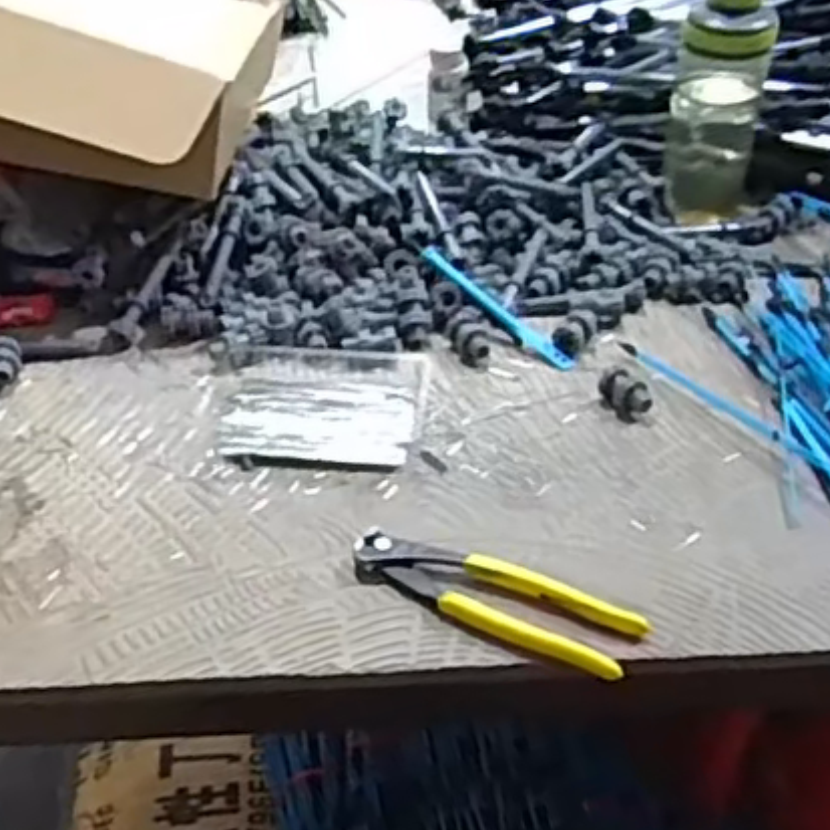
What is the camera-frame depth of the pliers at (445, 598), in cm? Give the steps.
Edges: (352, 552), (621, 664)
True size across the view: about 16.3 cm
Apparent size = sqrt((621 - 352)^2 + (664 - 552)^2) = 291 px
Focal length: about 1130 px
Distance = focal length * true size / apparent size = 1130 * 16.3 / 291 = 63.3 cm
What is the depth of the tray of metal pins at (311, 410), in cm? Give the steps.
Edges: (222, 403), (423, 412)
True size across the view: about 13.7 cm
Apparent size = sqrt((423 - 222)^2 + (412 - 403)^2) = 201 px
Distance = focal length * true size / apparent size = 1130 * 13.7 / 201 = 77.0 cm
